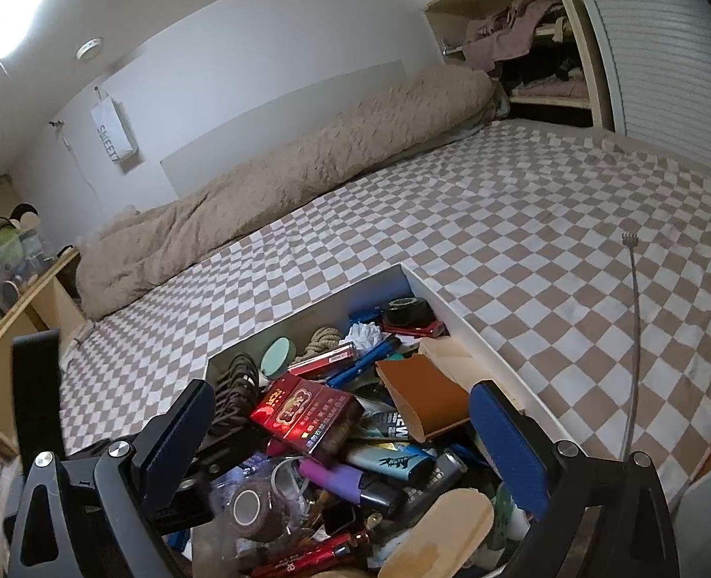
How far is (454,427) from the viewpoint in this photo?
181 mm

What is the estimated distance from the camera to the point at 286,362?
1.042 feet

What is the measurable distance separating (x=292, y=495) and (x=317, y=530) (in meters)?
0.03

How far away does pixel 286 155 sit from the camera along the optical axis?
1.01 metres

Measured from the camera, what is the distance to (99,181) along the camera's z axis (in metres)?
1.00

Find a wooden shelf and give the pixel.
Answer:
(13, 310)

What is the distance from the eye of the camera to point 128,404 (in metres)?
0.51

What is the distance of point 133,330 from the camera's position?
0.79 metres

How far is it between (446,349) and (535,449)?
20.6 centimetres

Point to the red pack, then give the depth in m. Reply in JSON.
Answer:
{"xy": [306, 414], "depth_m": 0.221}

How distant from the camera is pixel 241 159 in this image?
117.9 centimetres

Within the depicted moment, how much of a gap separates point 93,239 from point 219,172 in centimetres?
64.4

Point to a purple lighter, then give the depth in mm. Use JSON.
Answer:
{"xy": [330, 476], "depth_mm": 190}

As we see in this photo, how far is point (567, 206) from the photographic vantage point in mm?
484

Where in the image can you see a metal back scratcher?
(636, 331)

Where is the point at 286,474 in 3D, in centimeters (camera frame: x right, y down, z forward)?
(-5.0, 13.7, 19.7)

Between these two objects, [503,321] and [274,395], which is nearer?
[274,395]

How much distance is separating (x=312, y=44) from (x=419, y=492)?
146.7 centimetres

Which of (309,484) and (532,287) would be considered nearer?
(309,484)

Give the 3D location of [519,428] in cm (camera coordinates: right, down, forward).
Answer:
(4.8, 4.0, 7.5)

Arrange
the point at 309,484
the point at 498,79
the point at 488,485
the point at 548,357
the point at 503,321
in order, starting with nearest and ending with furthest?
the point at 488,485, the point at 309,484, the point at 548,357, the point at 503,321, the point at 498,79
